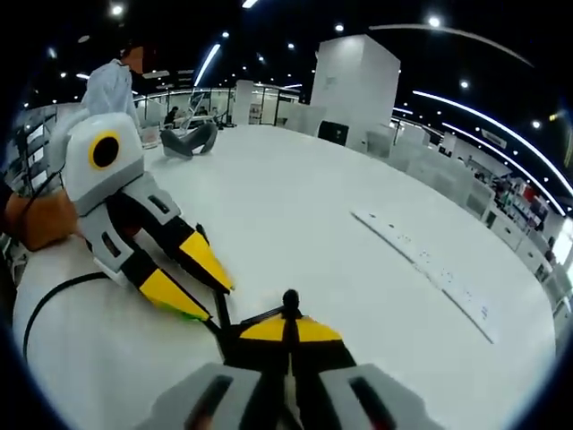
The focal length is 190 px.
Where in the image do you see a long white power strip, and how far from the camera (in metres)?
(430,264), 0.209 metres

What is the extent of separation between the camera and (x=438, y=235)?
0.290m

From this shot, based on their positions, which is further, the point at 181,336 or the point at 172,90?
the point at 172,90

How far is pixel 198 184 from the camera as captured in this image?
0.313 m

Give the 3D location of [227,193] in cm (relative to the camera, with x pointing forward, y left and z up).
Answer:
(30.0, 10.1, 6.0)

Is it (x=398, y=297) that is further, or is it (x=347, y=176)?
(x=347, y=176)

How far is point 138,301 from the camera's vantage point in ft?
0.377

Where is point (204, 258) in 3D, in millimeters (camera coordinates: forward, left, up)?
(128, 62, -22)

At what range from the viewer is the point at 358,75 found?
1897 millimetres

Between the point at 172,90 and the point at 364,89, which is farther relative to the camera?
the point at 172,90

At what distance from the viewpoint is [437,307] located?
0.148m

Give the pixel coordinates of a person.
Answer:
[112,85]

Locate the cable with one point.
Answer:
(54,291)

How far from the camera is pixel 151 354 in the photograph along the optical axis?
0.084 m

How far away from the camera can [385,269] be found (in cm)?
19.5

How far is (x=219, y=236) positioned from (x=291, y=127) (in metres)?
1.616

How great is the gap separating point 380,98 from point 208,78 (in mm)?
5607

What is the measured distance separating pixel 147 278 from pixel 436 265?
33.1 centimetres

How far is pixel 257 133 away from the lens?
3.432 ft

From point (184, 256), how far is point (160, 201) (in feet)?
0.179
